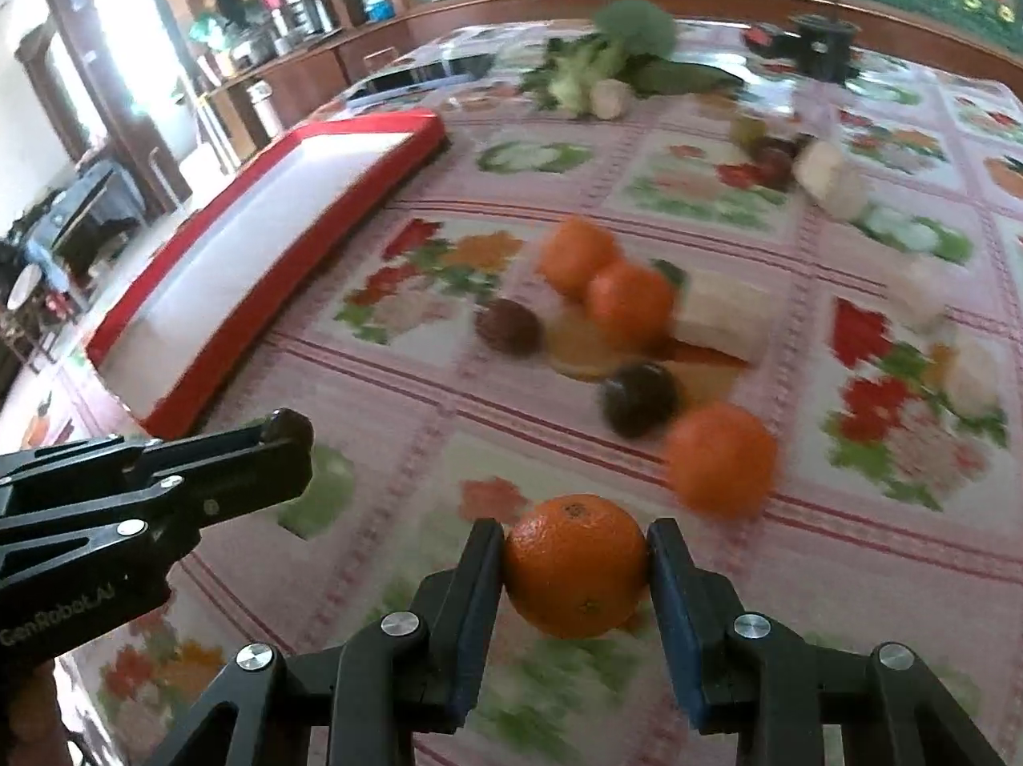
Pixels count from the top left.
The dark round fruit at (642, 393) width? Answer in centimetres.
approximately 2.7 cm
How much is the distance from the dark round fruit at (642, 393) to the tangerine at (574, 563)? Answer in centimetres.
approximately 7.5 cm
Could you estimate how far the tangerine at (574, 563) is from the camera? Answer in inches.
approximately 4.1 in
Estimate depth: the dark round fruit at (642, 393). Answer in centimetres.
approximately 16.4 cm
